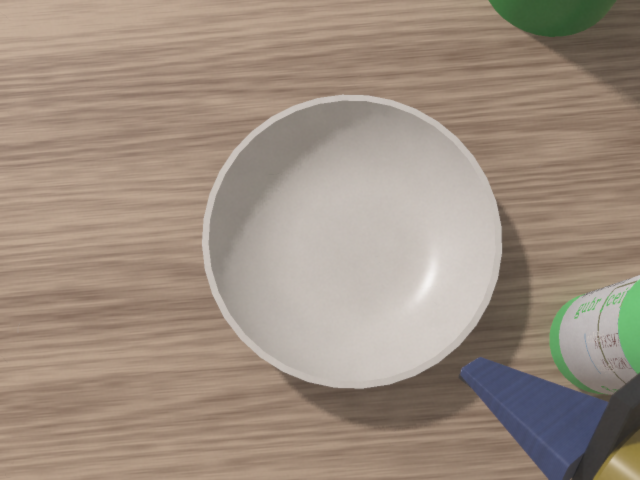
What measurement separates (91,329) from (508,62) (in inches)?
10.02

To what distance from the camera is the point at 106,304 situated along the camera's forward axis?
1.142 ft

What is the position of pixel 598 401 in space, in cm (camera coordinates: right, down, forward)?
(8.5, 5.0, 21.6)

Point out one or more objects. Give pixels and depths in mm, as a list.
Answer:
- bowl (352,241): 350 mm

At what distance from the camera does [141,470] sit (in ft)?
1.091

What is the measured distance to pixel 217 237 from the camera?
0.330 metres

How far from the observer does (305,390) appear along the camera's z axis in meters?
0.339

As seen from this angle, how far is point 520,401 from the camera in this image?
8.47 inches

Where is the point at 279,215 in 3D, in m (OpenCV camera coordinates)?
(-0.020, -0.012, 0.352)

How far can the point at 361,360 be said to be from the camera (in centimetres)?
32.6

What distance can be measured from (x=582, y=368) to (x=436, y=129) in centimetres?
12.7

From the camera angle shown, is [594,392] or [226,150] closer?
[594,392]

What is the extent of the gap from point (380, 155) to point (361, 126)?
18 millimetres

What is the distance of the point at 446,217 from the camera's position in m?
0.345

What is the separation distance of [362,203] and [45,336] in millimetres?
170

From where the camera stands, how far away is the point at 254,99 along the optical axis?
1.211 feet

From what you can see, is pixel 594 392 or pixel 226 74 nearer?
pixel 594 392
